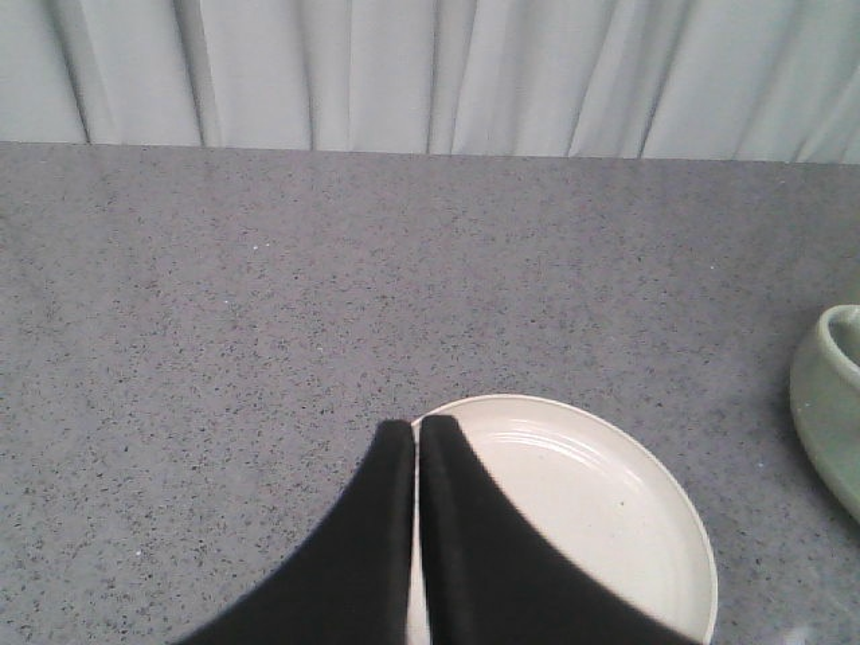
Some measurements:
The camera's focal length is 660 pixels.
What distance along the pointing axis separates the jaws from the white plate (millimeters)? 233mm from the fingertips.
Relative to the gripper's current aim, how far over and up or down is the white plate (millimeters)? Just 115mm to the right and 197mm down.
